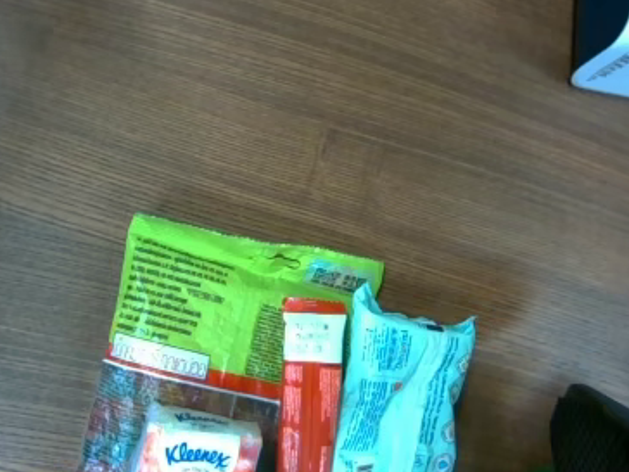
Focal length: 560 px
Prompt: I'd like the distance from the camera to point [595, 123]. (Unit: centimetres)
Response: About 38.5 centimetres

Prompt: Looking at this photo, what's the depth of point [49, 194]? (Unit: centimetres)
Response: About 28.3 centimetres

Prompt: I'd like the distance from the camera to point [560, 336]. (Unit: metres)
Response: About 0.367 metres

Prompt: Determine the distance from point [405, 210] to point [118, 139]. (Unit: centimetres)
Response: About 17.0 centimetres

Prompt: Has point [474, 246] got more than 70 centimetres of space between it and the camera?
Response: No

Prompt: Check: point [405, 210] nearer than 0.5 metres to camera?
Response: Yes

